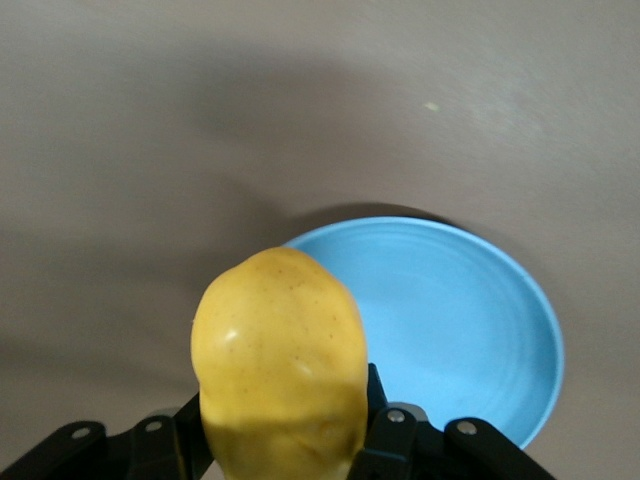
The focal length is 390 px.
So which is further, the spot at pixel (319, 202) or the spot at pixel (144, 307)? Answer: The spot at pixel (144, 307) is further.
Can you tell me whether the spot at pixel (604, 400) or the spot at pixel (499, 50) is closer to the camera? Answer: The spot at pixel (499, 50) is in front.
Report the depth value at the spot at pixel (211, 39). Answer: I'd say 19.8 cm.
